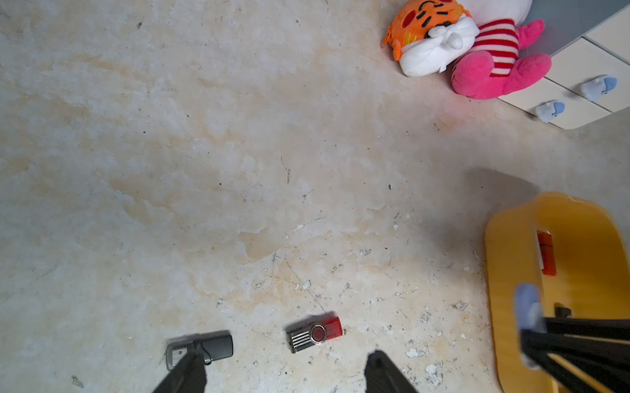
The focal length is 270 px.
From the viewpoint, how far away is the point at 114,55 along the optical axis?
0.257 m

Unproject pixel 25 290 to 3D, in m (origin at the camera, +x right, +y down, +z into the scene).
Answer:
(-0.223, 0.068, 0.185)

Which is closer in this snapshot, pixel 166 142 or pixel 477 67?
pixel 166 142

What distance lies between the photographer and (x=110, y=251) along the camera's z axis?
21.3 cm

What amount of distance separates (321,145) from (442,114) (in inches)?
7.92

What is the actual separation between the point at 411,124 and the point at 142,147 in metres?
0.324

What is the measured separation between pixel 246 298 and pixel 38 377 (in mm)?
160

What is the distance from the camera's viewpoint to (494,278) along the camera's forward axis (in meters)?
0.346

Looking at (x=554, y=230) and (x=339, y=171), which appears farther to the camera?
(x=554, y=230)

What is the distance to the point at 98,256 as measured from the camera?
8.22 inches

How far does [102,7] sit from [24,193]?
0.627 ft

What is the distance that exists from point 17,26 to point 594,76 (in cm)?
66.3

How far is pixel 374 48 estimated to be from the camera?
390 mm

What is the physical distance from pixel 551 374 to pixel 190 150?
0.328 meters

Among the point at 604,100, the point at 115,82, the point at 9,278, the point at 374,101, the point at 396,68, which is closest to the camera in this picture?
the point at 9,278

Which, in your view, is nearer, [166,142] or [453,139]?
[166,142]

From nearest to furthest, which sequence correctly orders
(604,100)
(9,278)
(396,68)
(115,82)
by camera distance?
(9,278) → (115,82) → (396,68) → (604,100)

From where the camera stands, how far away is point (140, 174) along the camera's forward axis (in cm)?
23.7

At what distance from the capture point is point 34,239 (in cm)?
19.5

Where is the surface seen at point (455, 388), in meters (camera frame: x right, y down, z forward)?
(0.154, 0.199, 0.303)

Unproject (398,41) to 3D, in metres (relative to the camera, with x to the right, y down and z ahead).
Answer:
(0.107, -0.188, 0.373)

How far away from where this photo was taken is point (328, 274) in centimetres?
28.1

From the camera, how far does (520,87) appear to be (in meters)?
0.395
